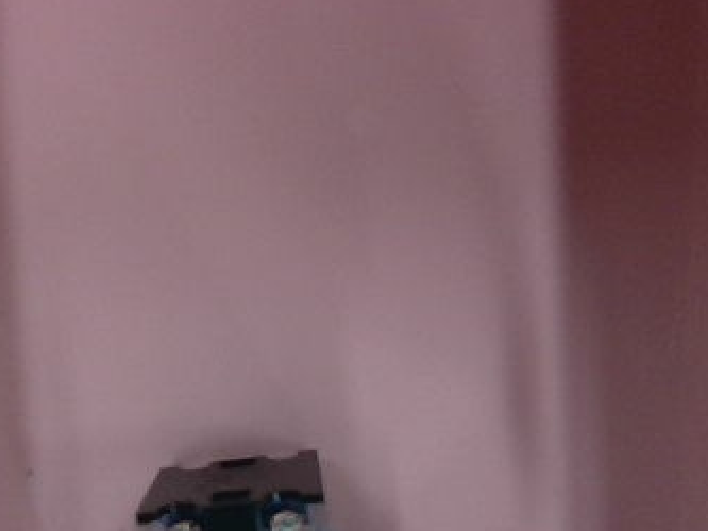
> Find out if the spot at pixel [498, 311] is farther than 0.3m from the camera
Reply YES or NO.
NO
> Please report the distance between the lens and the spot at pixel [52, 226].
0.173m
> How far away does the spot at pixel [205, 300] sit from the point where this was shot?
0.176m
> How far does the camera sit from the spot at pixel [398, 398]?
0.179m
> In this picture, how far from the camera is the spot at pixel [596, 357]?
0.181m
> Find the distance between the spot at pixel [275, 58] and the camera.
0.176m
